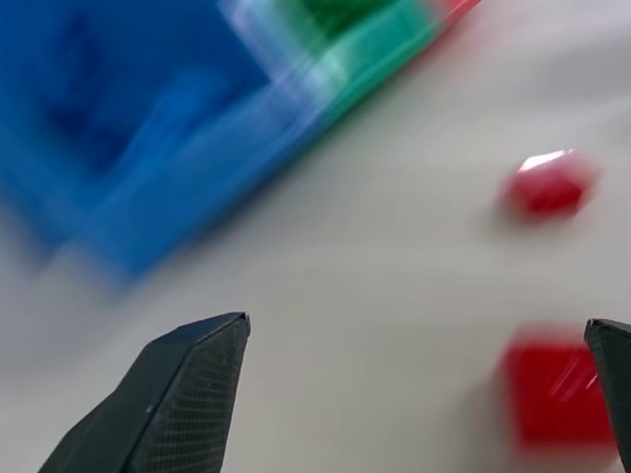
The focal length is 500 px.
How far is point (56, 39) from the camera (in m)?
0.24
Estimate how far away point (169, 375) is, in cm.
6.9
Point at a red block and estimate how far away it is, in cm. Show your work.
Pixel: (553, 183)
Endpoints: (507, 190), (596, 179)
Span in pixels = √((596 - 507)² + (190 - 179)²) = 90 px
Actual span ≈ 4.3 cm
Distance = focal length · actual span / span in pixels = 500 · 4.3 / 90 = 23.9 cm
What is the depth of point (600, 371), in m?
0.10
